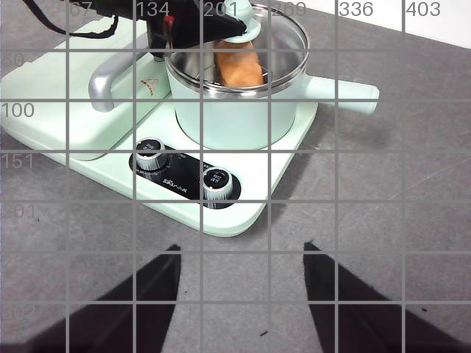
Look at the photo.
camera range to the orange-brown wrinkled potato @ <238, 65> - 0.356 meters.
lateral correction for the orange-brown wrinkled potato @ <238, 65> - 0.004 meters left.
